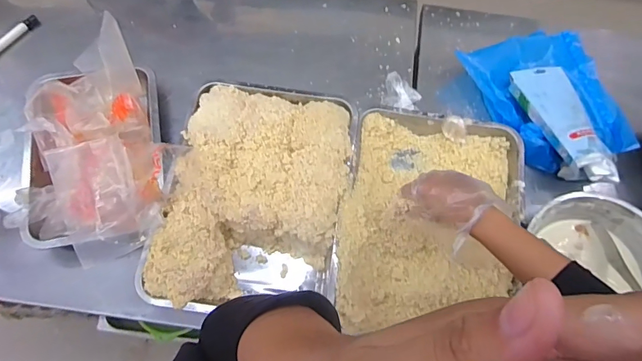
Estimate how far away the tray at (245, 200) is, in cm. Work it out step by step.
Edge pixels: (221, 84), (221, 302)
Physical size ~ 34.6 cm
Apparent size = 302 - 84 = 218 px
Focal length ~ 430 px
Distance from the camera = focal length * physical size / apparent size = 430 * 34.6 / 218 = 68.2 cm
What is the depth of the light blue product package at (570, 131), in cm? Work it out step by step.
Edge pixels: (529, 68), (594, 182)
Physical size ~ 22.2 cm
Apparent size = sqrt((594 - 529)**2 + (182 - 68)**2) = 131 px
Distance from the camera = focal length * physical size / apparent size = 430 * 22.2 / 131 = 72.9 cm
